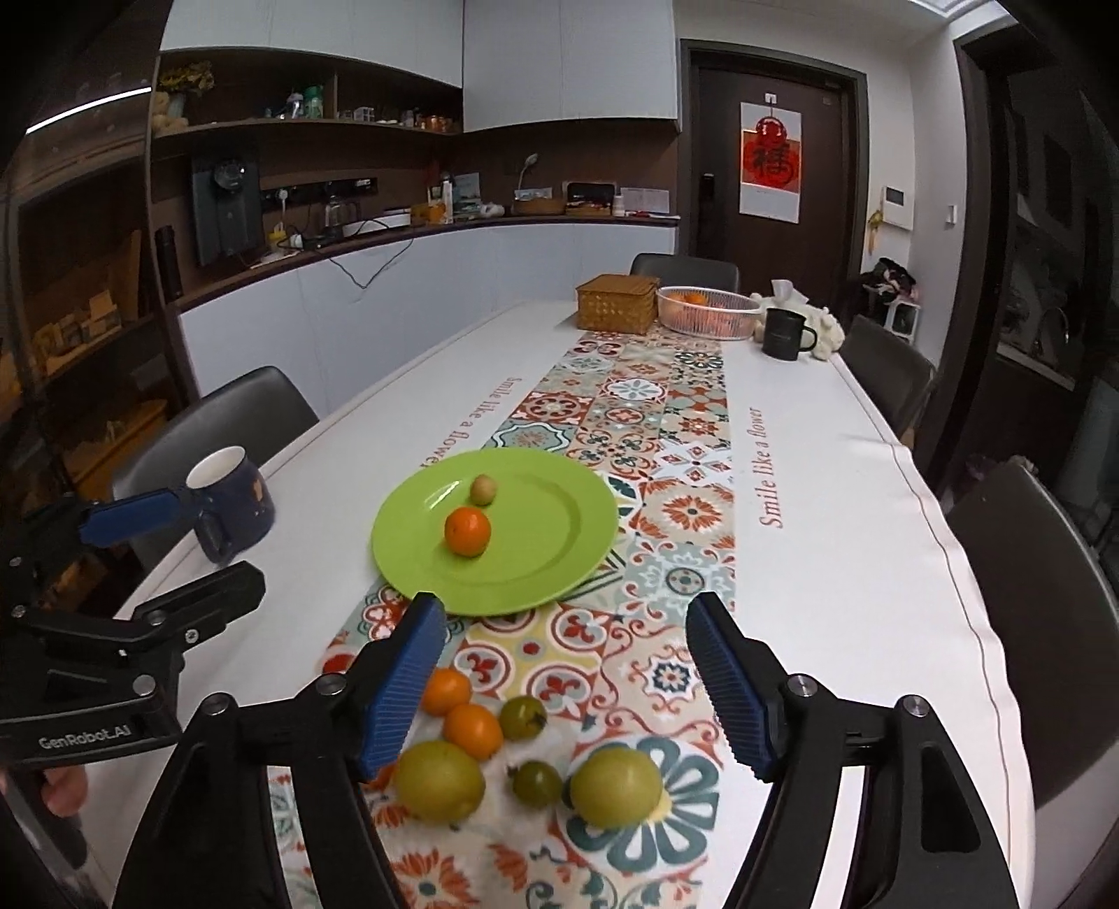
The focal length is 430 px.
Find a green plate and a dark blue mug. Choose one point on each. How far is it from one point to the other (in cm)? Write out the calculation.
Green plate: pixel (553, 512), depth ≈ 39.9 cm
Dark blue mug: pixel (235, 512), depth ≈ 33.8 cm
Offset across the image ≈ 31.9 cm
Depth offset = 39.9 − 33.8 = 6.1 cm
Distance = √(offset across the image² + depth offset²) = √(31.9² + 6.1²) = 32.5 cm
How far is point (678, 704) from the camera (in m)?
0.248
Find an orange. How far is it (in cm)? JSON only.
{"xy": [472, 727], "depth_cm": 21.2}
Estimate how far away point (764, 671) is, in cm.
8.1
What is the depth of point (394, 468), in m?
0.480
